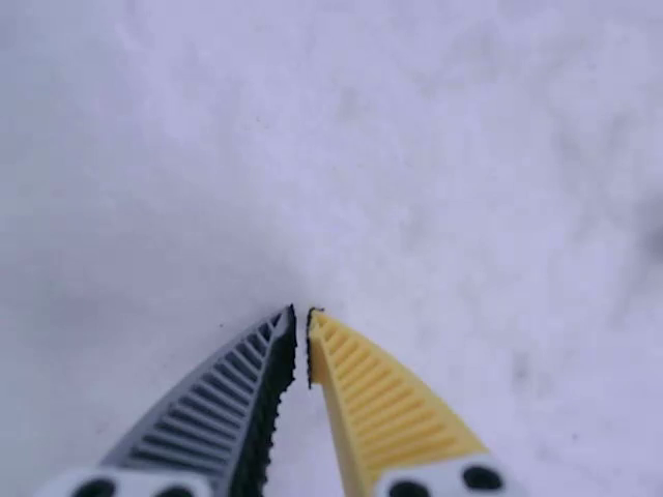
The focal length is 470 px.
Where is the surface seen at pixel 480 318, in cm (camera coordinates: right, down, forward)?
(3.9, 1.8, 12.3)

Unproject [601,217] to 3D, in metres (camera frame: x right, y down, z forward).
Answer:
(0.065, -0.008, 0.113)

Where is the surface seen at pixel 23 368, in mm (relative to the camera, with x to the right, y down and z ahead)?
(-92, 35, 139)

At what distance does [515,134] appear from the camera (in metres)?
0.109

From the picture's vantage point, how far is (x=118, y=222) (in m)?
0.122

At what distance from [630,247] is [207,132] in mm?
107

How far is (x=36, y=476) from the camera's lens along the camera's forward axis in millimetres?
153

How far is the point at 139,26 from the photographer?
107 mm

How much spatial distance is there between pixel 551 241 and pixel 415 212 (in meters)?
0.034

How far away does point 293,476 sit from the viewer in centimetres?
14.3

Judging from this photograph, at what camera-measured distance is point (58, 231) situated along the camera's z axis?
0.408ft

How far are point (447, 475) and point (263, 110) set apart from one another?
8.5 centimetres

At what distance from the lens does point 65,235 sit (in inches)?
4.90

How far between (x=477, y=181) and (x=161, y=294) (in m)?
0.088

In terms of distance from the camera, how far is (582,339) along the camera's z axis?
123mm

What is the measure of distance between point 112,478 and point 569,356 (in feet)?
0.363

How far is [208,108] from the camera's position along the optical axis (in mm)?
112

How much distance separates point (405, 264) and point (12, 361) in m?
0.118
